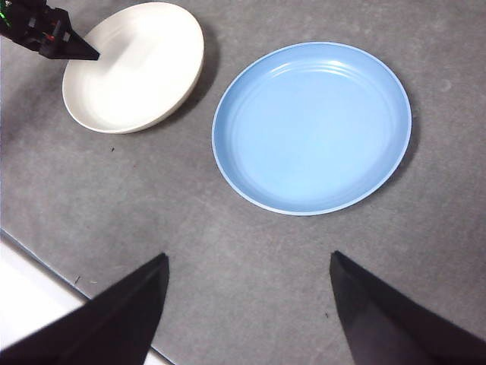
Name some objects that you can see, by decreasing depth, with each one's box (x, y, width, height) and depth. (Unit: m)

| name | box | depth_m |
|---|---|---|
| white plate | [62, 2, 142, 131] | 0.464 |
| blue plate | [213, 42, 199, 173] | 0.370 |

